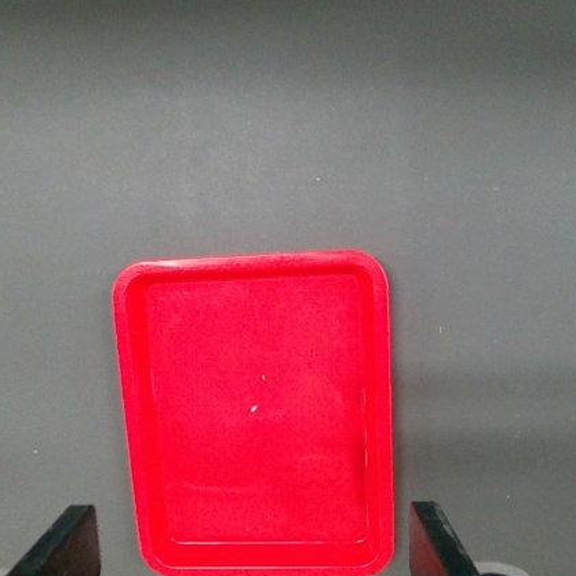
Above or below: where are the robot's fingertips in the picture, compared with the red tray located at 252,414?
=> In the picture, the robot's fingertips are below the red tray located at 252,414.
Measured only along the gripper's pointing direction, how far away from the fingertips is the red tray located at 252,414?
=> Still 38.6 cm.
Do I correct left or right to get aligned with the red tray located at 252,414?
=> My answer: left.
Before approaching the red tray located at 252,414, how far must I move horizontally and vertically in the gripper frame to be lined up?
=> Go 2.8 cm left and 5.2 cm down.
